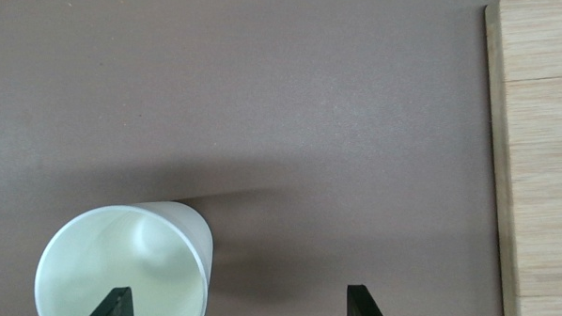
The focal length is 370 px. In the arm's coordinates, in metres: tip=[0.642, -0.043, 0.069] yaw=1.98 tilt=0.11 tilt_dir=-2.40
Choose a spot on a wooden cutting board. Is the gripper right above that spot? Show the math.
Wooden cutting board: pixel (522, 21)
Spot straight below the gripper: (249, 249)
Gap right in the picture ≈ 0.166 m
Gap up in the picture ≈ 0.138 m
Picture right, in the arm's axes = (cos(yaw), sin(yaw)) = (cos(1.98), sin(1.98)) = (-0.398, 0.917)
Picture up, in the arm's axes = (-sin(yaw), cos(yaw)) = (-0.917, -0.398)
Move = gap right · picture right + gap up · picture up = 0.166 · (-0.398, 0.917) + 0.138 · (-0.917, -0.398) = (-0.193, 0.097) m
Target = tip + move = (0.642, -0.043) + (-0.193, 0.097) = (0.449, 0.054) m
Length of the move = √((-0.193)² + 0.097²) = 0.216 m
Lined up (within 0.02 m)? 0.216 ≥ 0.02, so no
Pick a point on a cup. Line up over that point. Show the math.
Cup: pixel (149, 246)
Spot straight below the gripper: (249, 249)
Gap right in the picture ≈ -0.066 m
Gap up in the picture ≈ 0.002 m
Picture right, in the arm's axes = (cos(yaw), sin(yaw)) = (cos(1.98), sin(1.98)) = (-0.398, 0.917)
Picture up, in the arm's axes = (-sin(yaw), cos(yaw)) = (-0.917, -0.398)
Move = gap right · picture right + gap up · picture up = -0.066 · (-0.398, 0.917) + 0.002 · (-0.917, -0.398) = (0.024, -0.061) m
Target = tip + move = (0.642, -0.043) + (0.024, -0.061) = (0.666, -0.104) m
Length of the move = √(0.024² + (-0.061)²) = 0.066 m
Lined up already (within 0.02 m)? 0.066 ≥ 0.02, so no
